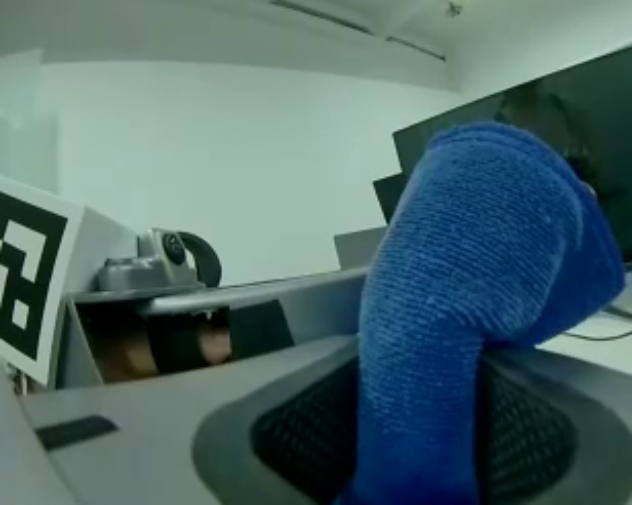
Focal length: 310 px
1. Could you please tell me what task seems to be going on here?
Picking up or handling a cloth
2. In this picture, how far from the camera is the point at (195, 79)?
219 centimetres
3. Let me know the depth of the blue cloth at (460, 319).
8 centimetres
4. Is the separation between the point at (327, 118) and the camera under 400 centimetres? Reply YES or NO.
YES
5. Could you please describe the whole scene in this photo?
A blue, ribbed-looking cloth is held up in front of the camera by a gripper with dark textured pads, drooping over to the right. Behind it are a plain pale wall, dark screen-like panels on the right, and a grey device on the left. A white box with a black-and-white square marker stands at the left edge.
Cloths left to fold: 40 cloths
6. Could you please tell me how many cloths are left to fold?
There are 40 cloths left to fold.
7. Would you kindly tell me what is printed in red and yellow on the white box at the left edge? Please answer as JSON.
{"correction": "The pattern on the white box is black and white, not red and yellow.", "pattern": "blocky square marker"}
